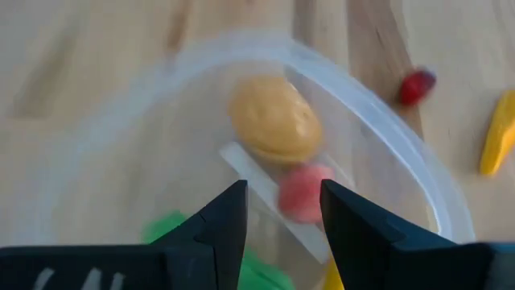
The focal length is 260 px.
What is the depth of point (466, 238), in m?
0.137
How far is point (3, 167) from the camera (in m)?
0.178
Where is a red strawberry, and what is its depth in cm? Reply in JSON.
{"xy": [419, 81], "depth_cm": 15.9}
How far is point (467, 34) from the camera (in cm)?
18.8
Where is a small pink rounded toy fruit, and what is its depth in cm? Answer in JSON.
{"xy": [299, 185], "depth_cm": 14.5}
